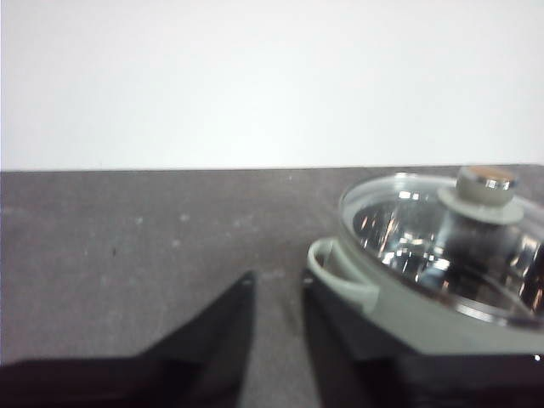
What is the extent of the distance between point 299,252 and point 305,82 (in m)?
0.38

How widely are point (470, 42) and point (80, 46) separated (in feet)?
2.48

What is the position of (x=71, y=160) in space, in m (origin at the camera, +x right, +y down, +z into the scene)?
(-0.381, -0.082, 0.715)

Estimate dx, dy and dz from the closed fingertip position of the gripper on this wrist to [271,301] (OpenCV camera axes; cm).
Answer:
(-0.8, 8.6, 31.6)

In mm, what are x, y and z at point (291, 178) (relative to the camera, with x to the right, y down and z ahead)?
(26, -54, 786)

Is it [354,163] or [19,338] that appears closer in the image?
[19,338]

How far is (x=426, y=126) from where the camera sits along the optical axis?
88.5 cm

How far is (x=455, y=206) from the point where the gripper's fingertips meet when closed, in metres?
0.24

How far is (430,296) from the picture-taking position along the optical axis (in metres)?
0.27

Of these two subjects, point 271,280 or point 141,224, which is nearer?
point 271,280

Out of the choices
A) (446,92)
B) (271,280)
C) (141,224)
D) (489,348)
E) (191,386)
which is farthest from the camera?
(446,92)

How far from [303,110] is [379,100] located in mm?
171

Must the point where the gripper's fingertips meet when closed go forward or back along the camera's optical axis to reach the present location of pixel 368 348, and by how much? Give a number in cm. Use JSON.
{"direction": "back", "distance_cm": 5.2}

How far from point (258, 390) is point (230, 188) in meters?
0.43

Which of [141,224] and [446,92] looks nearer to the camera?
[141,224]

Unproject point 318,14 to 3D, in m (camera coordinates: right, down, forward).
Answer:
(0.073, -0.351, 0.714)

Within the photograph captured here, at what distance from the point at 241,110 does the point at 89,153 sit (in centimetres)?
29.5

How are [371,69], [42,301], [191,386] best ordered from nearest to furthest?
[191,386] → [42,301] → [371,69]

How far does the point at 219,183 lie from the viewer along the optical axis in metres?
0.73

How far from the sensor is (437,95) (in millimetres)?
857

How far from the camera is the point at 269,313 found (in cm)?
43.0

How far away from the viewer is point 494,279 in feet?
1.32

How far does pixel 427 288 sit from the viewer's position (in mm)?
268

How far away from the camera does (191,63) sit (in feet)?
2.28

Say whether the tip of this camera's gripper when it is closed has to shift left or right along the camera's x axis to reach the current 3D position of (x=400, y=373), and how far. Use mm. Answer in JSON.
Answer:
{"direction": "right", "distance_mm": 17}

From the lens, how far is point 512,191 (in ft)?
1.04
